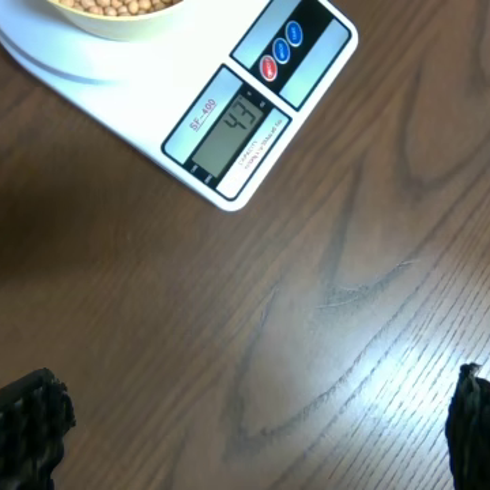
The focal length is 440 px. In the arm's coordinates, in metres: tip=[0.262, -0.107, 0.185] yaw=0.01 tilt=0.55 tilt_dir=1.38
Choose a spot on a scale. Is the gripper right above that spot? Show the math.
Scale: at (97, 61)
Going straight down, the gripper lands at: (225, 320)
Error right in the picture: about -0.076 m
Error up in the picture: about 0.150 m
Picture right, in the arm's axes = (cos(yaw), sin(yaw)) = (cos(0.01), sin(0.01)) = (1.000, 0.010)
Picture up, in the arm's axes = (-sin(yaw), cos(yaw)) = (-0.010, 1.000)
Move = error right * picture right + error up * picture up = -0.076 * (1.000, 0.010) + 0.150 * (-0.010, 1.000) = (-0.077, 0.149) m
Target = tip + move = (0.262, -0.107) + (-0.077, 0.149) = (0.185, 0.042) m
Length of the move = sqrt((-0.077)^2 + 0.149^2) = 0.168 m
Lined up (within 0.02 m)? 0.168 >= 0.02, so no
